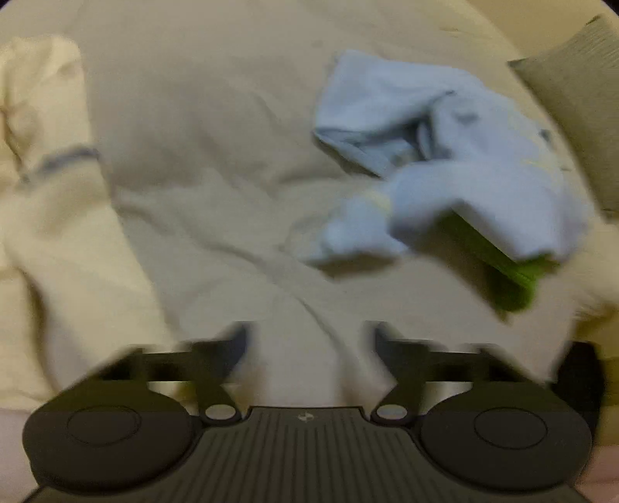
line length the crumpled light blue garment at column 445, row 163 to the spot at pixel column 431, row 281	117 mm
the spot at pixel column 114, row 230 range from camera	218 mm
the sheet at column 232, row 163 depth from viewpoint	270 mm
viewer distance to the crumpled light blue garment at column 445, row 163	223 mm
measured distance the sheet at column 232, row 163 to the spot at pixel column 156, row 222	96 mm
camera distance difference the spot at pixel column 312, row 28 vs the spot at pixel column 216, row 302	95 mm
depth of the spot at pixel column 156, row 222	237 mm
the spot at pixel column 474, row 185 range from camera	203 mm
